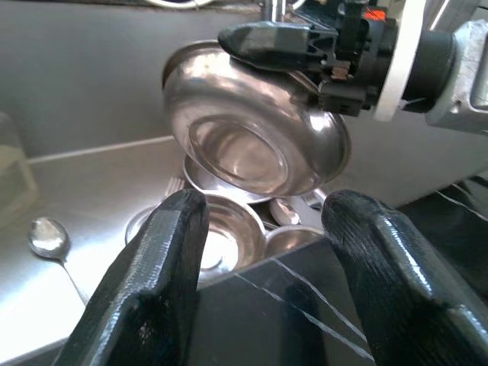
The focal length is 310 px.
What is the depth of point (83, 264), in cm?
35.3
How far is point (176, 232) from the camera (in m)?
0.069
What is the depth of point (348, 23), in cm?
16.2
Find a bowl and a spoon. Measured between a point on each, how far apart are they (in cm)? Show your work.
Bowl: at (252, 137), depth ≈ 25.1 cm
Spoon: at (47, 237), depth ≈ 35.2 cm
Offset in the image plane ≈ 25.5 cm
Depth offset = 35.2 − 25.1 = 10.1 cm
Total distance = √(offset in the image plane² + depth offset²) = √(25.5² + 10.1²) = 27.4 cm
